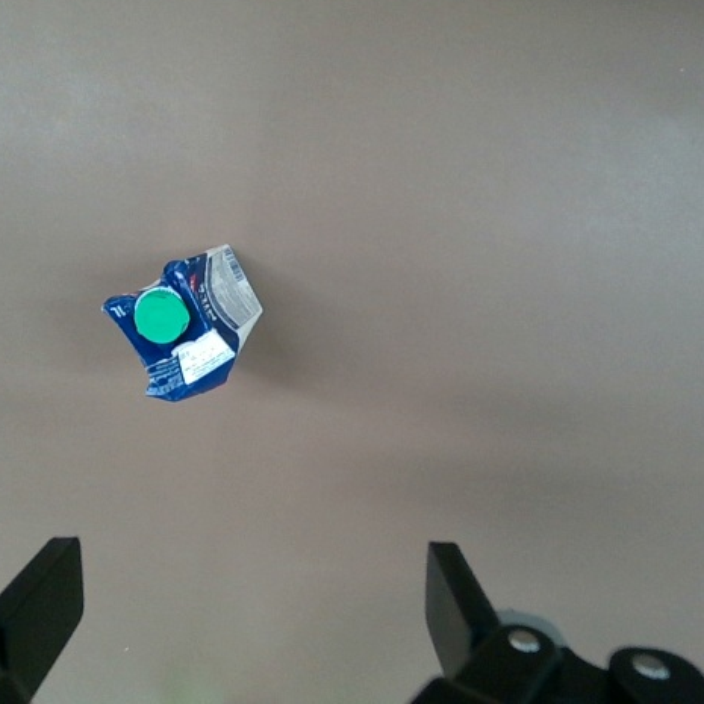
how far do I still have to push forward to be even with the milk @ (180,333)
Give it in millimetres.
191 mm or so.

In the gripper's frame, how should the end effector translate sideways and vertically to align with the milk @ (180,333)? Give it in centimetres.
It's 5.8 cm to the left and 4.3 cm up in the gripper's frame.

